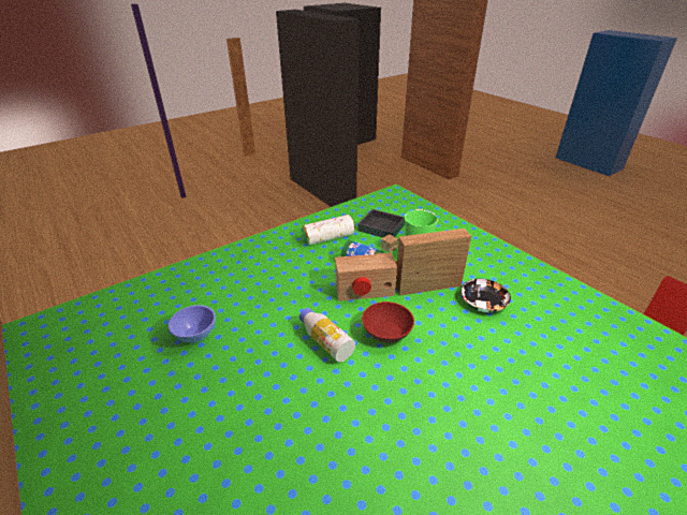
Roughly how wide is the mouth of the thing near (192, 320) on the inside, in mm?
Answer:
Approx. 81 mm.
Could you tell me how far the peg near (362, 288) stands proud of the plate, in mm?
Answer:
Approx. 14 mm.
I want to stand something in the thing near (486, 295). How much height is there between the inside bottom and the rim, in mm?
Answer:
Approx. 20 mm.
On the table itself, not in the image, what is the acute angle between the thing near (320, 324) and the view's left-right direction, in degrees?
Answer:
Approx. 50 deg.
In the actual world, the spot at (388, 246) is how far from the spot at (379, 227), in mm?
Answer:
Approx. 110 mm.
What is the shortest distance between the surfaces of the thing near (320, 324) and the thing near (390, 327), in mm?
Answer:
Approx. 35 mm.
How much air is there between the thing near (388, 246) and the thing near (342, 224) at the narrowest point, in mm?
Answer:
Approx. 84 mm.
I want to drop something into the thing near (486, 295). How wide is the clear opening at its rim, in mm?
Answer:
Approx. 98 mm.
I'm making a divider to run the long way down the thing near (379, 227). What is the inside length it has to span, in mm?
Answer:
Approx. 91 mm.
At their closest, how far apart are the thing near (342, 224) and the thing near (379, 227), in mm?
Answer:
Approx. 20 mm.
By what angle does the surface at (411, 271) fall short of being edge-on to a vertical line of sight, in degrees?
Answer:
Approx. 0 deg.
